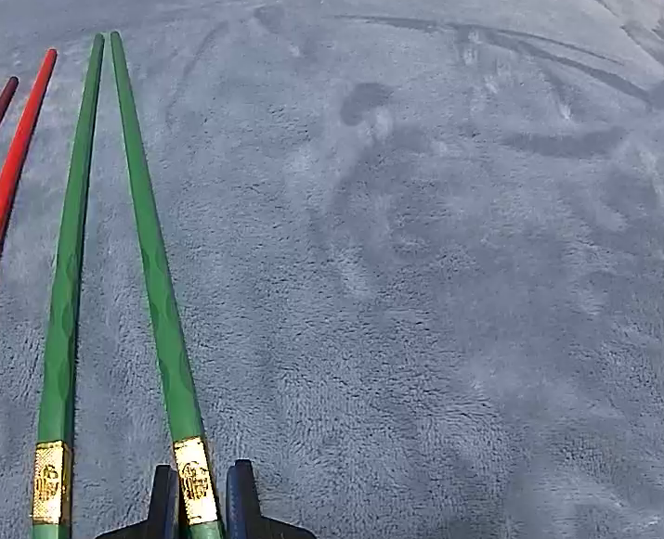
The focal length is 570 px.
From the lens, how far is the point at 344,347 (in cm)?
14.1

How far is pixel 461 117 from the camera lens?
7.96 inches

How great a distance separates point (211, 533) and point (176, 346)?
1.90 inches

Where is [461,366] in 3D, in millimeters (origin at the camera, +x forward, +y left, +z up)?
(138, -32, -23)

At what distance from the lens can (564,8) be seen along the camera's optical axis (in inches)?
10.90

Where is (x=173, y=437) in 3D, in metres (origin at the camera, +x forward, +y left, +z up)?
(0.123, 0.036, -0.038)

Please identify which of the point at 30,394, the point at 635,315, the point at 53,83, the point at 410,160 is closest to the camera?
the point at 30,394

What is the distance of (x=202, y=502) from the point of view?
11.3 centimetres

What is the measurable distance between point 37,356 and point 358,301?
86mm

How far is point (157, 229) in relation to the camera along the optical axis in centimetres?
16.3

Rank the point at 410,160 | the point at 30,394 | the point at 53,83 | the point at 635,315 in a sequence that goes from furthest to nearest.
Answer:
the point at 53,83
the point at 410,160
the point at 635,315
the point at 30,394

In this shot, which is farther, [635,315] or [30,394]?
[635,315]

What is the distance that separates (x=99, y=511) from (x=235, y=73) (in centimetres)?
16.9

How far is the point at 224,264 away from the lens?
15.6cm

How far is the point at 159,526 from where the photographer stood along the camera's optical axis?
8.8 centimetres

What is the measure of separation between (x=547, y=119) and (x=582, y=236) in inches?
2.36

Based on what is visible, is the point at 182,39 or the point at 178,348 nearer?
the point at 178,348

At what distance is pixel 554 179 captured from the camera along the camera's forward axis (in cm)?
18.4

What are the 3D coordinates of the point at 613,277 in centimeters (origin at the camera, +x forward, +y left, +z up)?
(15.9, -8.6, 0.0)

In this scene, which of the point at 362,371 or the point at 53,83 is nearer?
the point at 362,371

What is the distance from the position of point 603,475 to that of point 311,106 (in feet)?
0.498

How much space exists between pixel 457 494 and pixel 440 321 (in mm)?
45

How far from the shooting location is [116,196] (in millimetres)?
173
